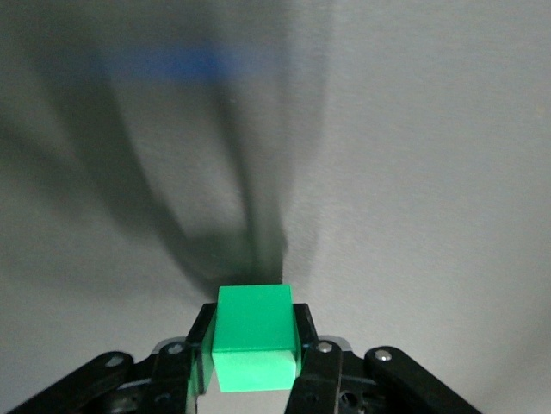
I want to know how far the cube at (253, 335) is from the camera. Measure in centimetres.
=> 14 cm
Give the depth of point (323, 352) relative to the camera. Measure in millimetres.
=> 115 mm
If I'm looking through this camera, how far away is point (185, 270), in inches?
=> 6 in
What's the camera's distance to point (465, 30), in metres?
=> 0.11 m
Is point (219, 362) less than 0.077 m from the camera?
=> no
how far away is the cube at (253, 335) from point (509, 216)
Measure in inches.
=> 5 in
